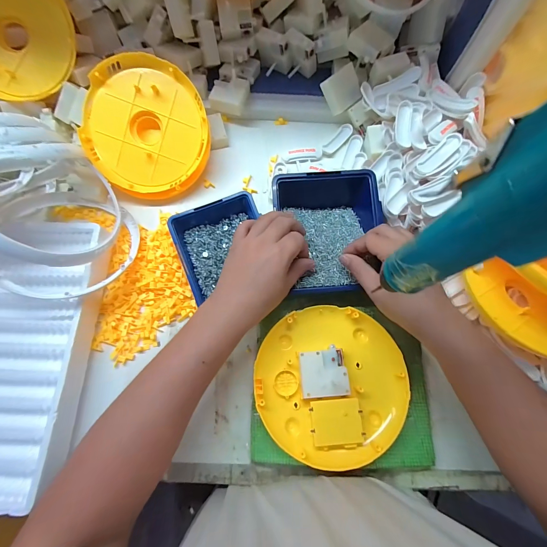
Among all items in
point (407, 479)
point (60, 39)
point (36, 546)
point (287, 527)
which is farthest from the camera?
point (60, 39)

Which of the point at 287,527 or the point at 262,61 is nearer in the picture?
the point at 287,527

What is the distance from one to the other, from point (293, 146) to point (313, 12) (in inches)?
8.06

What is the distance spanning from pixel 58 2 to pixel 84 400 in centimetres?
56.8

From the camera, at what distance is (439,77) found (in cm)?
43.4

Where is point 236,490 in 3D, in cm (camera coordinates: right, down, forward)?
(-4.4, 26.1, 32.9)

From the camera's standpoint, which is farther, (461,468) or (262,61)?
(262,61)

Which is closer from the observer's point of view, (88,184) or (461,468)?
(461,468)

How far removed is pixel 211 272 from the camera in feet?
1.24

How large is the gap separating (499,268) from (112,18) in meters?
0.72

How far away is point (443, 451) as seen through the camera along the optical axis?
354 mm

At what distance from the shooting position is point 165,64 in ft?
1.28

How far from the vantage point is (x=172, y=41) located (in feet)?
1.51

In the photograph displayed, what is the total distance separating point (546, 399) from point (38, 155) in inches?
23.28

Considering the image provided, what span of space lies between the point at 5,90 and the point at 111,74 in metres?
0.18

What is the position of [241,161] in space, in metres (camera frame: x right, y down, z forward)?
(-0.056, -0.196, 0.478)

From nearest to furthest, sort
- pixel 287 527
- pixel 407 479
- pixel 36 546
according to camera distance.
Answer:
pixel 36 546 < pixel 287 527 < pixel 407 479

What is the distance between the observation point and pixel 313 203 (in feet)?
1.42

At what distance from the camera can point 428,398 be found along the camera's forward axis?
37.1 cm

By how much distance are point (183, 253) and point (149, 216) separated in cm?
11.4

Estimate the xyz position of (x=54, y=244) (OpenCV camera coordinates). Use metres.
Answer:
(-0.340, -0.045, 0.425)

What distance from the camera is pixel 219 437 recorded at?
355mm

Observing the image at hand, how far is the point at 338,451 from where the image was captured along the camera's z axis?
0.32m
